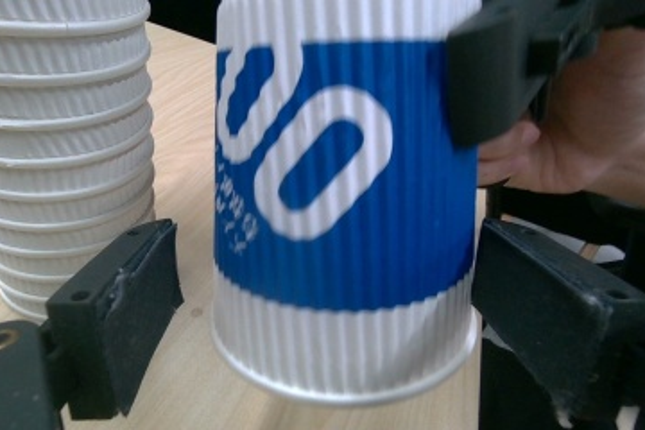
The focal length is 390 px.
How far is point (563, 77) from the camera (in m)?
0.159
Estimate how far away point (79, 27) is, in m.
0.115
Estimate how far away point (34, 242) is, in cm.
15.5
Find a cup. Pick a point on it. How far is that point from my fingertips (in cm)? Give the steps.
Where the fingertips would meet: pixel (321, 241), depth ≈ 11.4 cm
Cup: pixel (344, 326), depth ≈ 8.2 cm
Forward = object depth - fingertip depth = 8.2 - 11.4 = -3.2 cm
Right of the fingertips ≈ 0.2 cm
Down from the fingertips ≈ 1.6 cm
Straight-line distance = √(forward² + right² + down²) = √((-3.2)² + 0.2² + 1.6²) = 3.6 cm
